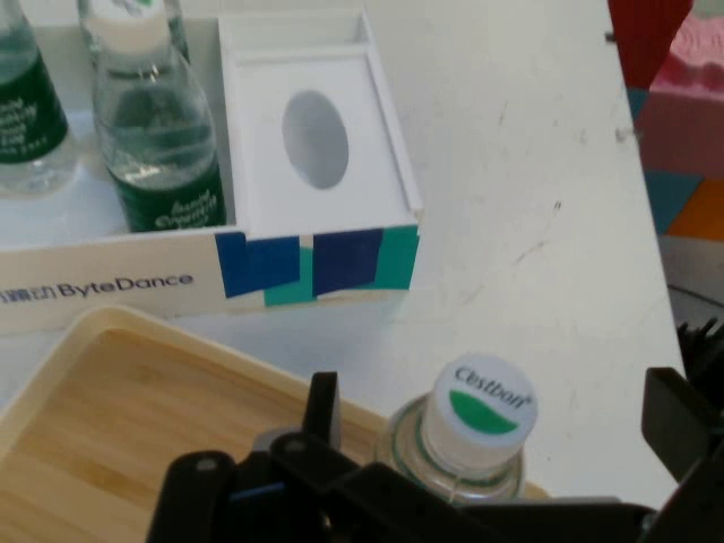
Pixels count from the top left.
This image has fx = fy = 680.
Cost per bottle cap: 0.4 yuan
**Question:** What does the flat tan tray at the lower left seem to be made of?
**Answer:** Wood, possibly bamboo

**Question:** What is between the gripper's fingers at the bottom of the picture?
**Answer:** A clear bottle with a white cap is between the gripper's fingers.

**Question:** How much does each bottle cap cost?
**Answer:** Each bottle cap costs 0.4 yuan.

**Question:** how far away is the point at <101, 377> from the camera in this shot
Answer in meters. Just the number.
**Answer:** 0.404

**Question:** How far is the tray at <126, 419> from where the picture was taken (meters)? Just the number.
**Answer:** 0.391

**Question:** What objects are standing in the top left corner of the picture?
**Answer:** They are clear bottles with green labels.

**Question:** Measured from the camera, is the box at <317, 266> farther than the point at <654, 155>?
**Answer:** no

